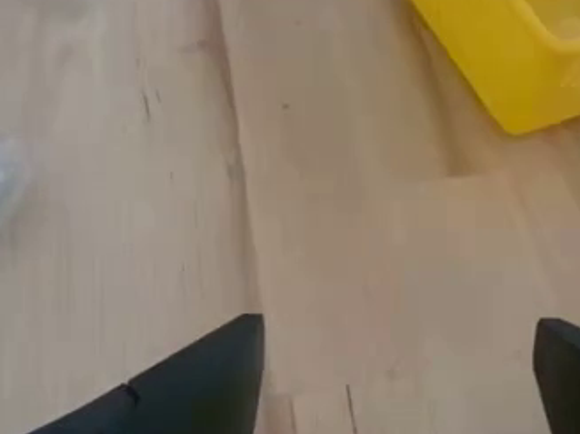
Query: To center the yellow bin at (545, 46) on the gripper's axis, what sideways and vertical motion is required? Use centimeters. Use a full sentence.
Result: To line the gripper up with the yellow bin at (545, 46) in its own frame, it should move 4.2 centimeters to the right and 5.0 centimeters up.
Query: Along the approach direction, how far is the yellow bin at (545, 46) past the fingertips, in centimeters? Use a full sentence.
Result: Moving straight along its axis, the tool tip reaches the level of the yellow bin at (545, 46) after 7.3 centimeters.
